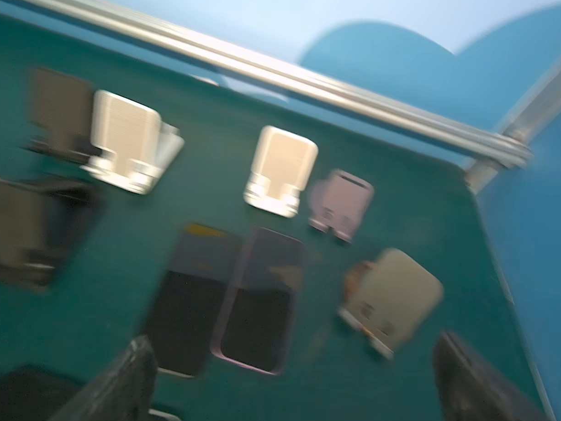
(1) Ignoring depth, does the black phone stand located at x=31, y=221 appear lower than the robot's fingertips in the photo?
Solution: No.
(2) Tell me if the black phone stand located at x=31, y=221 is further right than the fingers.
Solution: No.
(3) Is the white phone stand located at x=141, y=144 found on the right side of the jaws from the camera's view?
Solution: No.
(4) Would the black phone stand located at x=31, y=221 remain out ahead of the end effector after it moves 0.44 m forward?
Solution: No.
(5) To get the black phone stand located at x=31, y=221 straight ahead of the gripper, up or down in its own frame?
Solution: Move down.
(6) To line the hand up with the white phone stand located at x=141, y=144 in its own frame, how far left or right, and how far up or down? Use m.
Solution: Go 0.169 m left and 0.045 m down.
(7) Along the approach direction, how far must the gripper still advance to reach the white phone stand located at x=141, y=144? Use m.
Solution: Close to 0.281 m.
